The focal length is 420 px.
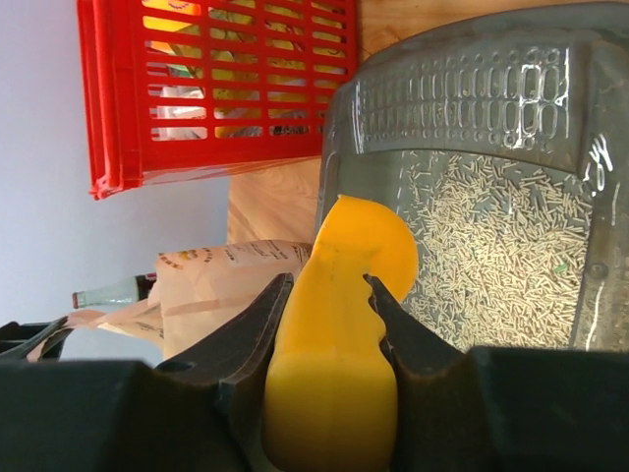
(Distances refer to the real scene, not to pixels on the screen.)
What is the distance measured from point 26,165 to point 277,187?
440 millimetres

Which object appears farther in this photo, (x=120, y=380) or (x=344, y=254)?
(x=344, y=254)

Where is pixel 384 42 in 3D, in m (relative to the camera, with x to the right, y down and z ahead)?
(0.067, -0.182, 0.394)

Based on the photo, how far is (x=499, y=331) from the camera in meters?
0.30

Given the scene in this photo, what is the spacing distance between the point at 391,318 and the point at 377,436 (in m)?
0.03

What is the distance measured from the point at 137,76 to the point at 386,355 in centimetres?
29.6

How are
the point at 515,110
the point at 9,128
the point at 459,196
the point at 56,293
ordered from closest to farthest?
the point at 515,110 < the point at 459,196 < the point at 9,128 < the point at 56,293

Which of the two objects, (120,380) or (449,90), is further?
(449,90)

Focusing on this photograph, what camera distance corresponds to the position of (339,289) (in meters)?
0.12

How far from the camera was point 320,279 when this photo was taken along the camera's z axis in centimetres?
12.4

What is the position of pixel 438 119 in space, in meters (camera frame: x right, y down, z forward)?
(0.074, -0.069, 0.249)

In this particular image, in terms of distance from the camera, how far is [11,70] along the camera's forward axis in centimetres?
66.0

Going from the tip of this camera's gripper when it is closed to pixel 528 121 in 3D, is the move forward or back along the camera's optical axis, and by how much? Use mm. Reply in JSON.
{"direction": "forward", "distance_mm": 45}

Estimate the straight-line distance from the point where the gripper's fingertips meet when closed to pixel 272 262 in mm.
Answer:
283

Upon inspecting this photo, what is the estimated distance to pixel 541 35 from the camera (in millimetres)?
186

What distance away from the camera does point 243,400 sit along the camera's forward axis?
62 millimetres

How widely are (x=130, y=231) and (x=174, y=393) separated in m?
0.87

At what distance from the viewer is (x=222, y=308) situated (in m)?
0.38

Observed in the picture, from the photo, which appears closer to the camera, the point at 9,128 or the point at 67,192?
the point at 9,128

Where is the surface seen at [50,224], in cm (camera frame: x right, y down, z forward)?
(-47.6, -2.0, 76.9)

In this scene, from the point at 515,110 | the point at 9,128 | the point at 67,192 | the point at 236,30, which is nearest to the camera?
the point at 515,110

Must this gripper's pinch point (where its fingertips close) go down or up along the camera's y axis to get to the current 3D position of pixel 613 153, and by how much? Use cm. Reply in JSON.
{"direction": "up", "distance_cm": 4.9}

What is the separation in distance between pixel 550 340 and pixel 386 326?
0.22 m

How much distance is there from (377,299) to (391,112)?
0.651ft

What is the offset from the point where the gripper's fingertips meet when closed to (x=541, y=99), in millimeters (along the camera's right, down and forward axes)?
(104, -78, 36)

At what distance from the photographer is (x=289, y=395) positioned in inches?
2.92

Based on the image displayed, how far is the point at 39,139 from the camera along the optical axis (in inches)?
28.06
